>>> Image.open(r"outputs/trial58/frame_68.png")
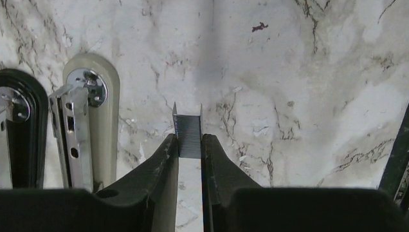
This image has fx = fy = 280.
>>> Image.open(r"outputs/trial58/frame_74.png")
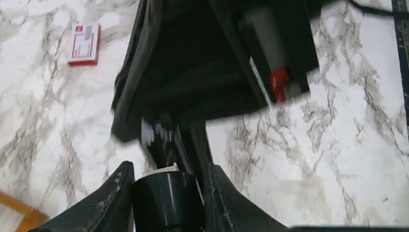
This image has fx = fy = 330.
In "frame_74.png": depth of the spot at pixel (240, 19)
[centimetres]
11.4cm
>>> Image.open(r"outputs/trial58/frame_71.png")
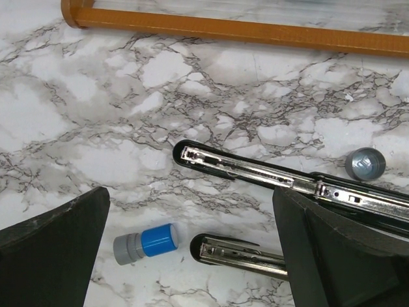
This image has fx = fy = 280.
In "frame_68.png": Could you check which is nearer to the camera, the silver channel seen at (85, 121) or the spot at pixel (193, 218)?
the silver channel seen at (85, 121)
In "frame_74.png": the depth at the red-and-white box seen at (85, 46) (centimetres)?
45.8cm
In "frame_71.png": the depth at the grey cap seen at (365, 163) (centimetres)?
26.6cm
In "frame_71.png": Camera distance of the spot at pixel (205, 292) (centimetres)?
28.7cm
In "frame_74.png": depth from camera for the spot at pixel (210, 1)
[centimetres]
10.8cm
